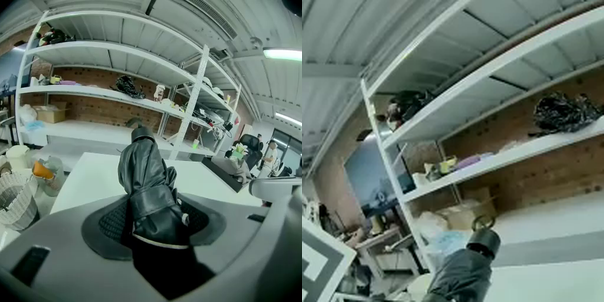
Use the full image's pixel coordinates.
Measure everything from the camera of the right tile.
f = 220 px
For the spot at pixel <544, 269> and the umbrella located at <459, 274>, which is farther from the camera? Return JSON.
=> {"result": "spot at pixel <544, 269>"}
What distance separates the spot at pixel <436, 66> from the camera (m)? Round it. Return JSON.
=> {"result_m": 1.70}
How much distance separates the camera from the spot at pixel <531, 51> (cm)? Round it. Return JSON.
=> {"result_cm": 89}
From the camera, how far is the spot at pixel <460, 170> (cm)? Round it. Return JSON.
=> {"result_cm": 121}
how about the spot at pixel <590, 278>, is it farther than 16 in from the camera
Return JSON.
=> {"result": false}
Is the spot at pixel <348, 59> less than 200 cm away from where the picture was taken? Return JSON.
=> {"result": false}
